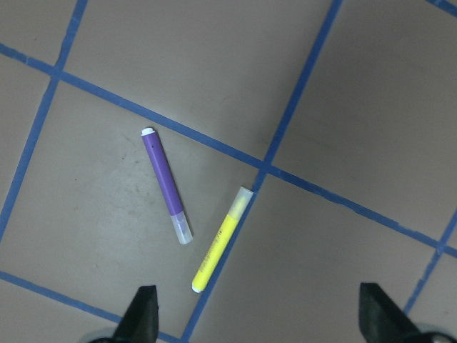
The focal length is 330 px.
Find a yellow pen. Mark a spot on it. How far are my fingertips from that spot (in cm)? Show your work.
Where the fingertips would meet: at (256, 291), depth ≈ 16.0 cm
Yellow pen: at (229, 224), depth ≈ 37.4 cm
Forward = object depth - fingertip depth = 37.4 - 16.0 = 21.4 cm
Right of the fingertips ≈ -1.3 cm
Down from the fingertips ≈ 0.1 cm
Straight-line distance = √(forward² + right² + down²) = √(21.4² + (-1.3)² + 0.1²) = 21.4 cm
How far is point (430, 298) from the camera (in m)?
0.417
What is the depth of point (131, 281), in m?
0.390
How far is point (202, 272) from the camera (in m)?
0.383
